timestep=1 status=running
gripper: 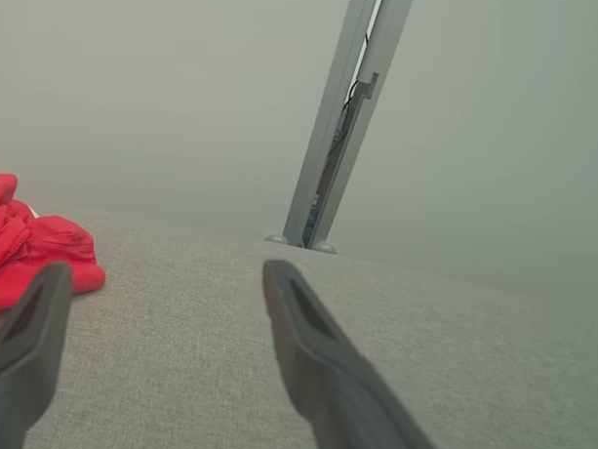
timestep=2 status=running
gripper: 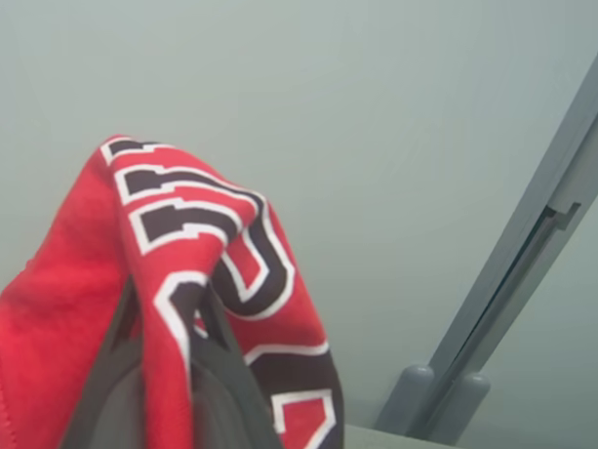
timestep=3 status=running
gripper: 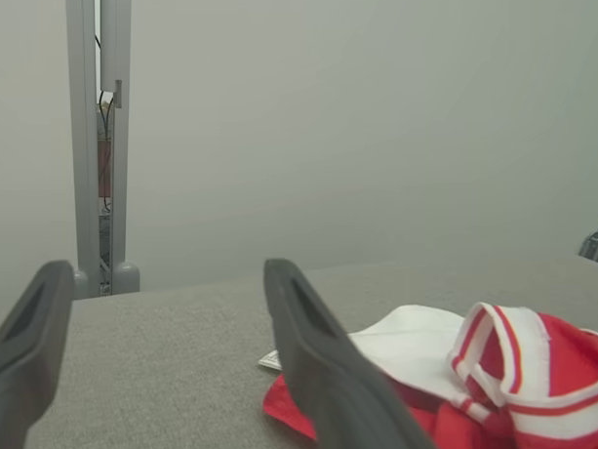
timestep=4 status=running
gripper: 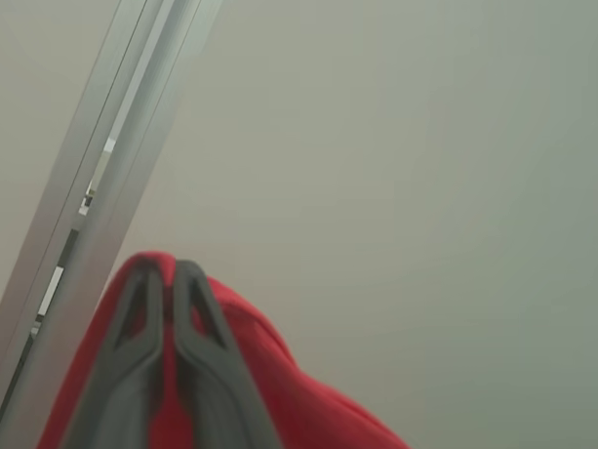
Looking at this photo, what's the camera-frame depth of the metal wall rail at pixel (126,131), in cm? 35.5 cm.
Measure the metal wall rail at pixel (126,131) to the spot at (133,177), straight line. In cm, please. Estimated: 3.6 cm.
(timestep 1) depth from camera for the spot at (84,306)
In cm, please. Maybe 28.8 cm.
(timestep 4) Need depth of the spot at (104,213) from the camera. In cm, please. About 35.4 cm from the camera.
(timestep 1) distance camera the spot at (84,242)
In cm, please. Its depth is about 30.7 cm.
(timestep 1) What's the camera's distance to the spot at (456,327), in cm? It's about 40.1 cm away.
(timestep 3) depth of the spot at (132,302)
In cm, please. Close to 37.9 cm.
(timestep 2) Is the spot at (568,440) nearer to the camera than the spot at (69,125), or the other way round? That would be the spot at (69,125).
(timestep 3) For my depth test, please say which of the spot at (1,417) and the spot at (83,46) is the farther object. The spot at (83,46) is the more distant one.
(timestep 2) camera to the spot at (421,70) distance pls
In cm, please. 50.3 cm, roughly.
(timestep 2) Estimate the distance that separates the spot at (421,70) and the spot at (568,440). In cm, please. ~57.0 cm
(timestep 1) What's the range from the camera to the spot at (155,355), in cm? Close to 26.7 cm.
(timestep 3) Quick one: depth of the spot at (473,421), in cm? About 24.9 cm from the camera.
